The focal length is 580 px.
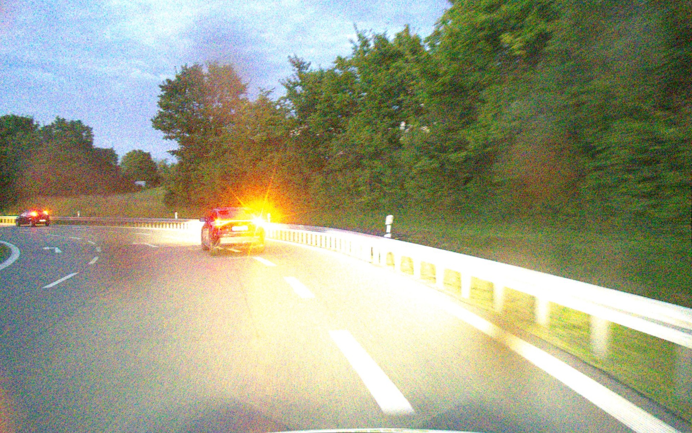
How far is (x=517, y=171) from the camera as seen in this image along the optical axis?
16.7m

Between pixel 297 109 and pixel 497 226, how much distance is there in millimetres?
19405

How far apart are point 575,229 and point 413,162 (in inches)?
359

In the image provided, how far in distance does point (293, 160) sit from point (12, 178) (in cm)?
5074

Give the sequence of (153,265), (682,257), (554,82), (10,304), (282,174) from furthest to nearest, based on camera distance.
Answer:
(282,174), (153,265), (554,82), (10,304), (682,257)

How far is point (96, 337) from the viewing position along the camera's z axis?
746 centimetres

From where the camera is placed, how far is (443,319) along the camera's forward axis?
27.1 ft

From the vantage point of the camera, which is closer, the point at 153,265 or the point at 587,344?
the point at 587,344

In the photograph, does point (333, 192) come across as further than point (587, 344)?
Yes

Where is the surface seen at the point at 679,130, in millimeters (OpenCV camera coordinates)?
(5435, -1297, 9659)

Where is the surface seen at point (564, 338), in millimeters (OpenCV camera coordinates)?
(2558, 1433, 6985)

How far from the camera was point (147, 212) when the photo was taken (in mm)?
53177

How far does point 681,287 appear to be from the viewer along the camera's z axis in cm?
790

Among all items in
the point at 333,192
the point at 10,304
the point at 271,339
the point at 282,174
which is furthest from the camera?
the point at 282,174

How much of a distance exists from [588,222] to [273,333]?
26.0 feet

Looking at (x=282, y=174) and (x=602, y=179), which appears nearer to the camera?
(x=602, y=179)

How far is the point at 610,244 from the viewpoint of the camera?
11.6 m

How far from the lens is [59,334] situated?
766 cm

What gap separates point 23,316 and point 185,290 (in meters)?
3.23

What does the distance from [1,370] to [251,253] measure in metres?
15.3

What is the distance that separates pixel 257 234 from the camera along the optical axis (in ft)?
63.3

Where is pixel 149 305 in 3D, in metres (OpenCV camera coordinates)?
(-3.47, 1.50, 9.98)

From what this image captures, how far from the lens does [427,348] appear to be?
21.8ft
